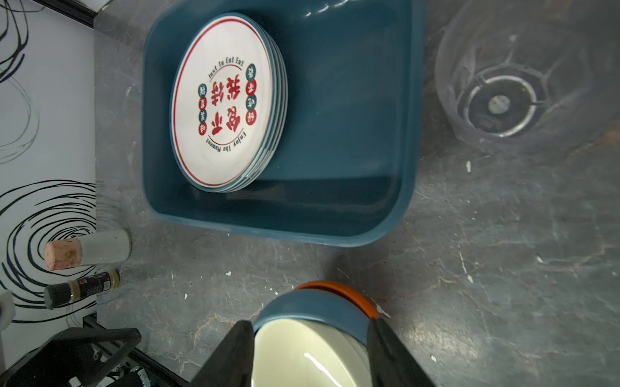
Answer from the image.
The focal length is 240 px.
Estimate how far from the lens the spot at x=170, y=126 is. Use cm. Around 34.2 centimetres
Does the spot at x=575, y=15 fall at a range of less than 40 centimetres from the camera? Yes
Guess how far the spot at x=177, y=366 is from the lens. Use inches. Around 16.1 inches
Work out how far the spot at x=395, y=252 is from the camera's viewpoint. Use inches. Around 9.1 inches
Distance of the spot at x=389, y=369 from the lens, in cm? Around 7.0 centimetres
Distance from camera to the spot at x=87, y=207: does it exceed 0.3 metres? Yes
